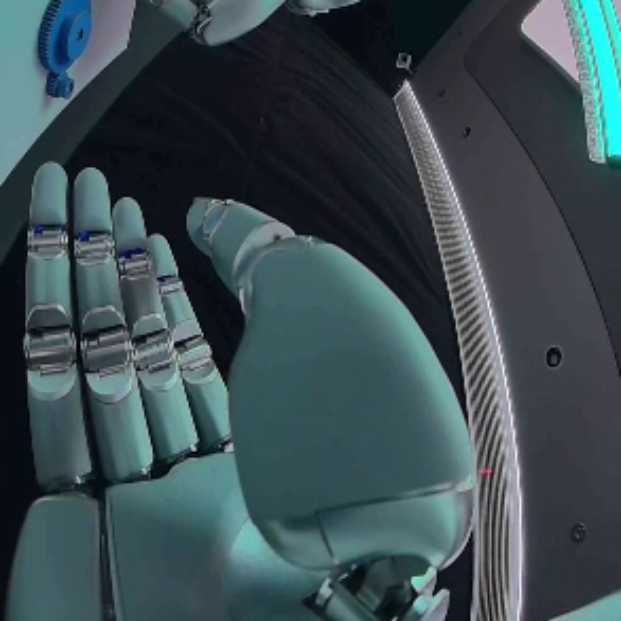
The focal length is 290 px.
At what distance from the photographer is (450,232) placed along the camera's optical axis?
198.1 centimetres

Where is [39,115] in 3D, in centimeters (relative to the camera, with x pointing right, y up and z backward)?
(-22.4, 13.3, -14.1)

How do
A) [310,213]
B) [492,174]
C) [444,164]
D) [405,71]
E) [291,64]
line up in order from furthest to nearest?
1. [405,71]
2. [444,164]
3. [492,174]
4. [291,64]
5. [310,213]

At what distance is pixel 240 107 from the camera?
1012mm

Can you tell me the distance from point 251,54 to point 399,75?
2.176 m

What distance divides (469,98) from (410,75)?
950 mm

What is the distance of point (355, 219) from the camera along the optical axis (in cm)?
132.9

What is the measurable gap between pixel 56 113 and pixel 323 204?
108.5 centimetres

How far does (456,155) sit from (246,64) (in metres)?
1.755

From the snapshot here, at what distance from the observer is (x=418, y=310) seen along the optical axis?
1.491 meters

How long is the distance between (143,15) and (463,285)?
1.988 m

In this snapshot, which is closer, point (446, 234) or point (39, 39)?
point (39, 39)

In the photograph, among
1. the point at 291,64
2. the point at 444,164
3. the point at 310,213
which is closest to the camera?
the point at 310,213

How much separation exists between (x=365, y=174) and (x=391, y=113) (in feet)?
4.677

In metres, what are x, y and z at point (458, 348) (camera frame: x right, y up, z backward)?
(0.944, -0.201, -1.706)

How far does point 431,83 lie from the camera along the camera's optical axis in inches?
95.11

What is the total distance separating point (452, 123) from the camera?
7.005 feet

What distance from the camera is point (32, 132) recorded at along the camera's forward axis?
0.142 meters

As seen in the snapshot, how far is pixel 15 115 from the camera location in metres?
0.112

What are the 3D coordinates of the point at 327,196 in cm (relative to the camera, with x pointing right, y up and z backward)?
(8.4, 40.5, -123.1)

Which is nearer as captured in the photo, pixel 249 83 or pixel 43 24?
pixel 43 24

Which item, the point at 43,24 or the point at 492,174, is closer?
the point at 43,24

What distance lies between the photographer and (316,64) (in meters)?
1.744
